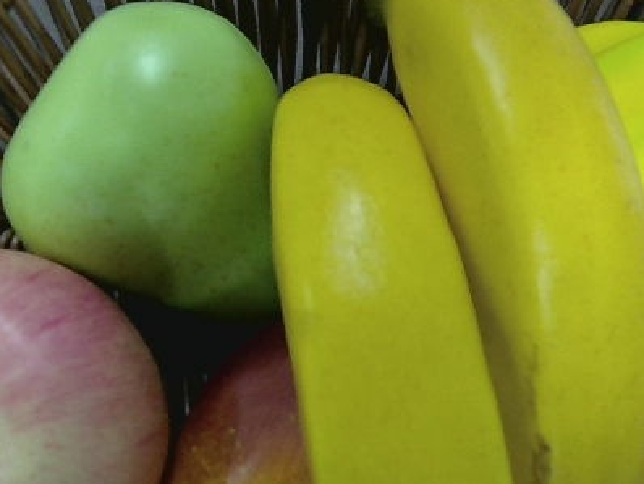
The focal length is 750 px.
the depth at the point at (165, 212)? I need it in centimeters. About 17.2 cm.
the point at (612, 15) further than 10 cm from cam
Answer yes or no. Yes
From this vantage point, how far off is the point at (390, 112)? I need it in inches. Its depth is about 6.0 in.
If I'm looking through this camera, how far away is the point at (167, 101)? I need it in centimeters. Somewhere near 16.8 cm.
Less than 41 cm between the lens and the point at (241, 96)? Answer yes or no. Yes
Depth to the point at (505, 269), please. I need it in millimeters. Around 133 mm.
